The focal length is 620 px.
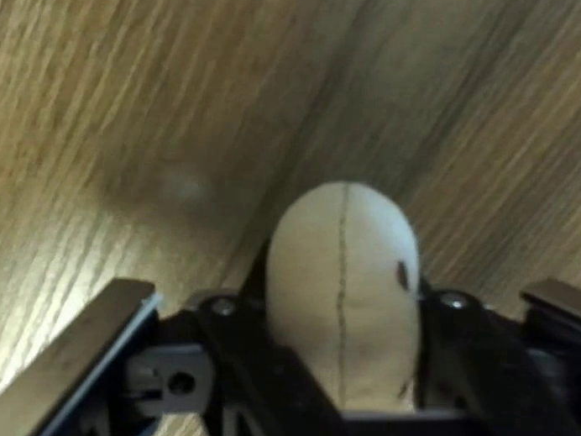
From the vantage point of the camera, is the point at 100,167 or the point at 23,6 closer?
the point at 23,6

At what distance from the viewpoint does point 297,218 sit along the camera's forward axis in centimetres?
13.9

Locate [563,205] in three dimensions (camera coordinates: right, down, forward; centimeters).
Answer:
(7.5, -0.4, 18.1)

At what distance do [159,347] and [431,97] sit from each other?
0.289ft

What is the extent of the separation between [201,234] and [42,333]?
52 mm

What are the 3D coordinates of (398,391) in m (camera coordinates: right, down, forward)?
(0.022, 0.036, 0.133)

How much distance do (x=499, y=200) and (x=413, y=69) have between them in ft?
0.16

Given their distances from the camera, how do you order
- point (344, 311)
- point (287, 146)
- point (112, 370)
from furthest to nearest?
point (287, 146) > point (344, 311) > point (112, 370)

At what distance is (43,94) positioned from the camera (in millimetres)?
129

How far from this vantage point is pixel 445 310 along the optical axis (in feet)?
0.43

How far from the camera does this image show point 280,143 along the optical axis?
5.95 inches

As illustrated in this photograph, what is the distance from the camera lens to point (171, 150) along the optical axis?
145 millimetres

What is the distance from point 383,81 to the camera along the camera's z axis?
14.9cm

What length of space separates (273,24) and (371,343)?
7.1 centimetres

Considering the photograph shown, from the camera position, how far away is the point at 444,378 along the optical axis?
114 millimetres

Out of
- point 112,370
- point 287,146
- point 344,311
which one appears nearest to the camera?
point 112,370

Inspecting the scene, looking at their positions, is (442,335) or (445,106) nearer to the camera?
(442,335)

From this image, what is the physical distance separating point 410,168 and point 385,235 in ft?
0.11

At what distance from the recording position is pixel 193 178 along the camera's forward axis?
15.0 cm

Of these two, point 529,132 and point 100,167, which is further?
point 529,132

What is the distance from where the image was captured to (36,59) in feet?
0.41

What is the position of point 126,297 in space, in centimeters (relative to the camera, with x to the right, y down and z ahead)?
(-3.5, 1.7, 12.8)
